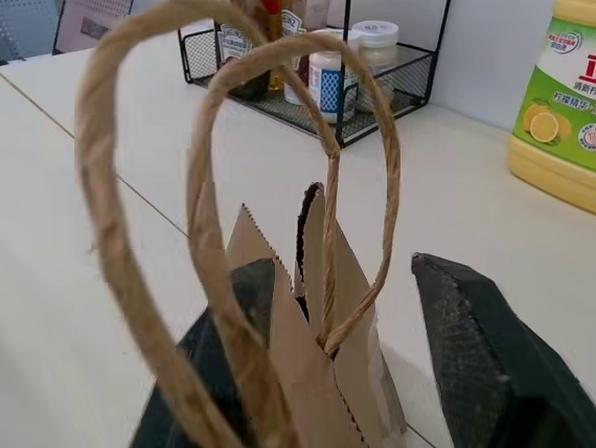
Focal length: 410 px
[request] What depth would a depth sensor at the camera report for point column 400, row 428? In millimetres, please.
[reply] 211 millimetres
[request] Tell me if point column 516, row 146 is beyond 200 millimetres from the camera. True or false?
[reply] true
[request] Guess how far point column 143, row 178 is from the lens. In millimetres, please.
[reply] 398 millimetres
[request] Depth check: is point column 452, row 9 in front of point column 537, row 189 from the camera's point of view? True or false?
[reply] false
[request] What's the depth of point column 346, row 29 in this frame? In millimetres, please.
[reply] 382 millimetres
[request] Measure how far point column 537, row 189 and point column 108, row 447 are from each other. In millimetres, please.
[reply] 411 millimetres
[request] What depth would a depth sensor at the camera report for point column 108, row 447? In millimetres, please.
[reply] 200 millimetres
